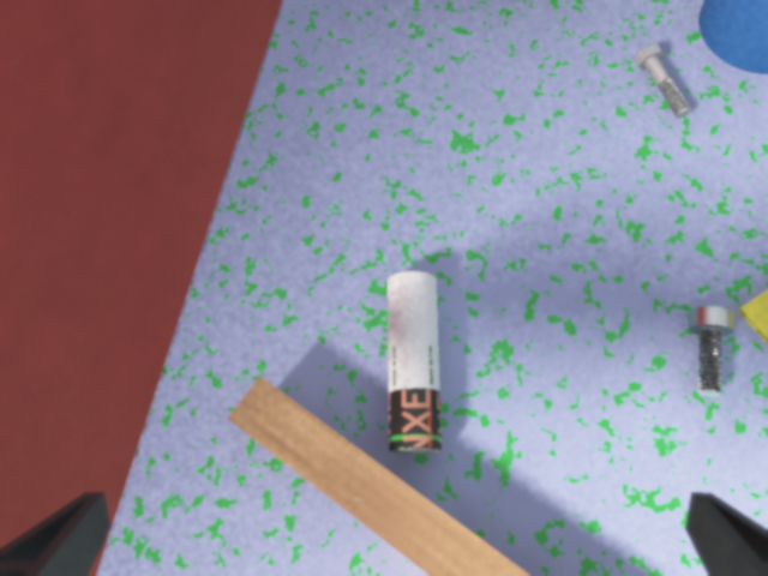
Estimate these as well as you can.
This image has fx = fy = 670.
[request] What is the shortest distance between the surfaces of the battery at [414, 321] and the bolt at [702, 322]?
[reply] 3 inches
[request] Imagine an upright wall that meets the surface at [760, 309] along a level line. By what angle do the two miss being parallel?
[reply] 90°
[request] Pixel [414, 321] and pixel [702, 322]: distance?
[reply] 3 inches
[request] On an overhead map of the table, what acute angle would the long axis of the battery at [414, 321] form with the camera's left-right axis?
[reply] 90°
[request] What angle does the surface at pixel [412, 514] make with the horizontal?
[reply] 0°
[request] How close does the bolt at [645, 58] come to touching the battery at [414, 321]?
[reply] 4 inches
